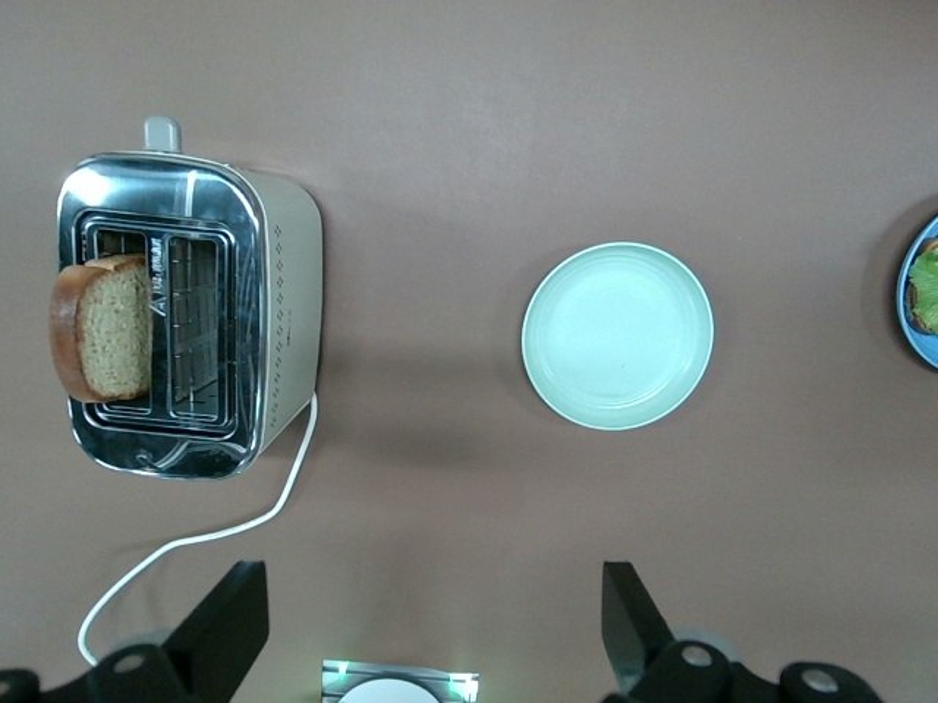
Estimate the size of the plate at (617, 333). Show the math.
Physical size: about 20.0 cm
Edge pixels: (522, 336), (713, 336)
Size in pixels = 713 - 522 = 191 px
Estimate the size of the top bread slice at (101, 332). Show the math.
Physical size: about 10.3 cm
Edge pixels: (101, 258), (101, 402)
Size in pixels = 402 - 258 = 144 px
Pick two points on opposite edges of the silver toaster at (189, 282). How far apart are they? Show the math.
Physical size: about 24.6 cm
Edge pixels: (189, 157), (189, 478)
Size in pixels = 478 - 157 = 321 px
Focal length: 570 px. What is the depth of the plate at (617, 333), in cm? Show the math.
Distance = focal length * physical size / size in pixels = 570 * 20.0 / 191 = 59.7 cm
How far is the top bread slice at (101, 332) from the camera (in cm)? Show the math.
Distance = focal length * physical size / size in pixels = 570 * 10.3 / 144 = 40.8 cm
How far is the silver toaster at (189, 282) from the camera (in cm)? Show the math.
Distance = focal length * physical size / size in pixels = 570 * 24.6 / 321 = 43.7 cm
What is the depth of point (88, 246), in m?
0.411
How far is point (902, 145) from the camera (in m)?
0.566
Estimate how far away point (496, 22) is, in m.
0.542
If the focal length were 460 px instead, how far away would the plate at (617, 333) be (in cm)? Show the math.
Distance = focal length * physical size / size in pixels = 460 * 20.0 / 191 = 48.2 cm
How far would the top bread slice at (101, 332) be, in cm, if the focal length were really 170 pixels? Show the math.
Distance = focal length * physical size / size in pixels = 170 * 10.3 / 144 = 12.2 cm
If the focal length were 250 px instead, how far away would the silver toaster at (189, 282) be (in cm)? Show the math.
Distance = focal length * physical size / size in pixels = 250 * 24.6 / 321 = 19.2 cm
